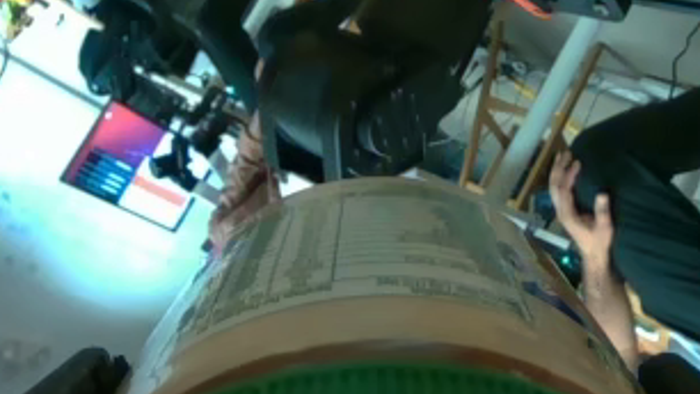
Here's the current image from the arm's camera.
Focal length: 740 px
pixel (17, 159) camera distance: 3.6 meters
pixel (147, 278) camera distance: 3.9 meters
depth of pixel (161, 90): 3.2 meters
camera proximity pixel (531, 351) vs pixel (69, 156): pixel (531, 351)
